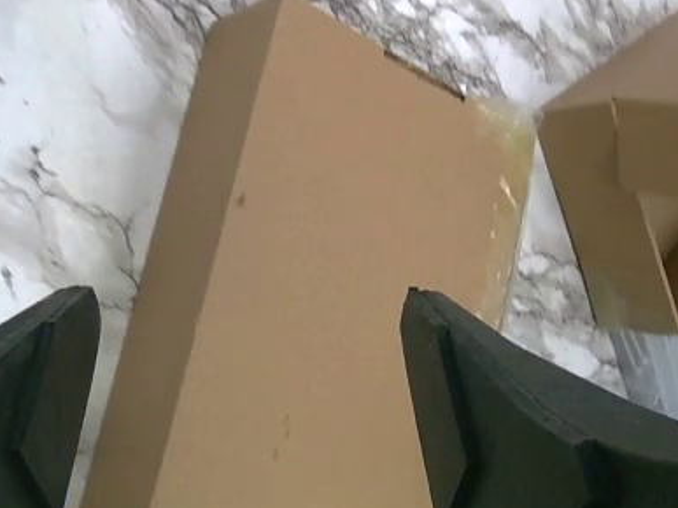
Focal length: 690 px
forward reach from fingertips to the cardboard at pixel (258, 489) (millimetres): 15
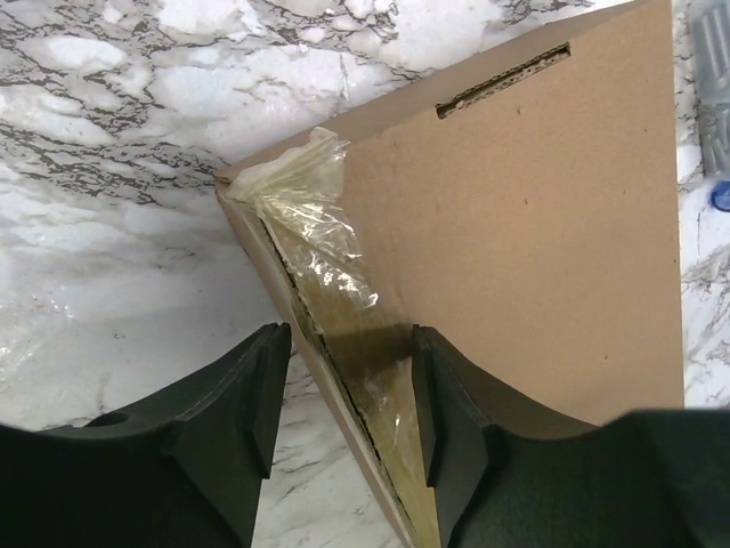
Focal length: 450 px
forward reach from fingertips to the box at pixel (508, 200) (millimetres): 40
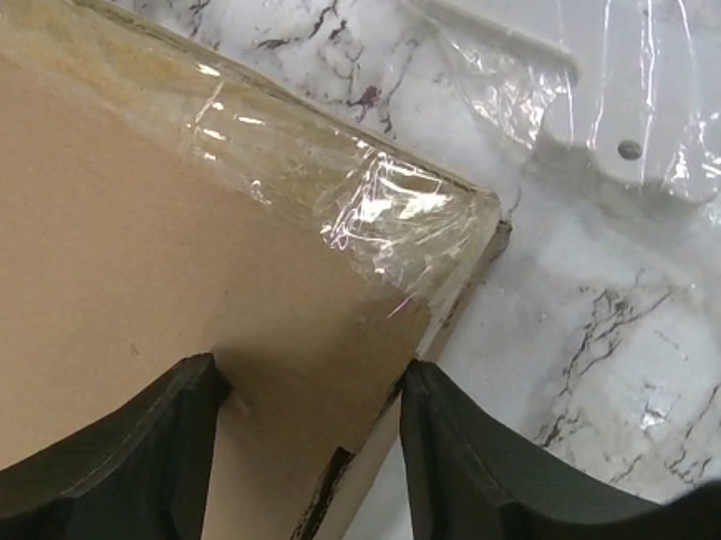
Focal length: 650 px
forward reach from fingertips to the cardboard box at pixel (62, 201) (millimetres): 41
